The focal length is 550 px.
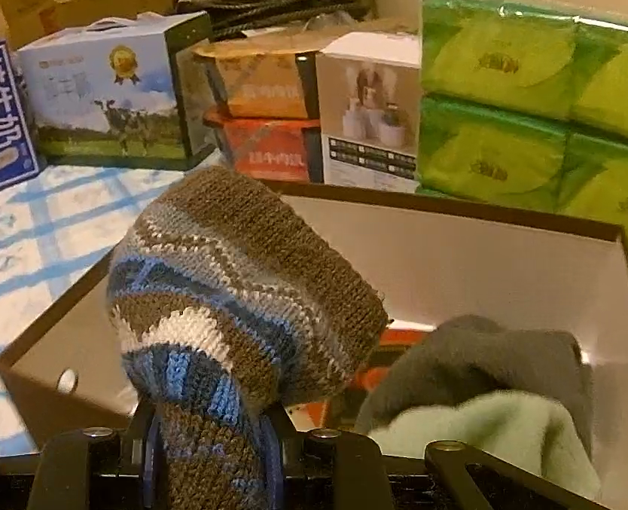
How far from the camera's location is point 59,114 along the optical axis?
2.543 feet

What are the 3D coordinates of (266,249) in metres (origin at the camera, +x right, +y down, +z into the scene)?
(-0.012, -0.001, 0.148)

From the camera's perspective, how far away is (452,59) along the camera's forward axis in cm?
43.2

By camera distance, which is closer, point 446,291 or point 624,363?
point 624,363

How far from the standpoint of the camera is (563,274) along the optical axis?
0.390 m

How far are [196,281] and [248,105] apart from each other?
56.7cm

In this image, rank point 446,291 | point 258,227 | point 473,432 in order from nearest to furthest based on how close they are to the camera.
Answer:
1. point 258,227
2. point 473,432
3. point 446,291

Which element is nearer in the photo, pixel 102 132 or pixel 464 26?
pixel 464 26

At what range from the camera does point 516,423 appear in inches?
9.76

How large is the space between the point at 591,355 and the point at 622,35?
0.774 feet

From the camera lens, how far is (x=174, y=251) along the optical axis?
14.1 cm

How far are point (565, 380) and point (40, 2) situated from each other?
1360 millimetres

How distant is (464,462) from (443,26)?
1.344 ft

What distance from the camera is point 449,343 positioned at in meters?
0.340

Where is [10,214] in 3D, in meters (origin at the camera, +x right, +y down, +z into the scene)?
(-0.410, -0.059, 0.687)

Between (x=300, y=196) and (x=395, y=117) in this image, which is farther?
(x=395, y=117)

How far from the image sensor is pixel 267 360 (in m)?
0.125

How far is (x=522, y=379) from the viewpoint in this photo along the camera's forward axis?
30.4 cm

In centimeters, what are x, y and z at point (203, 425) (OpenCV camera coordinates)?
(-2.2, 3.5, 10.9)

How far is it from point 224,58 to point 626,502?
600 millimetres

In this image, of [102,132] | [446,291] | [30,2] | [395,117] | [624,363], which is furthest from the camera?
[30,2]

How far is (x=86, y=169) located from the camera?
0.800 metres

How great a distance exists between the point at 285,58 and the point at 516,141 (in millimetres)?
300
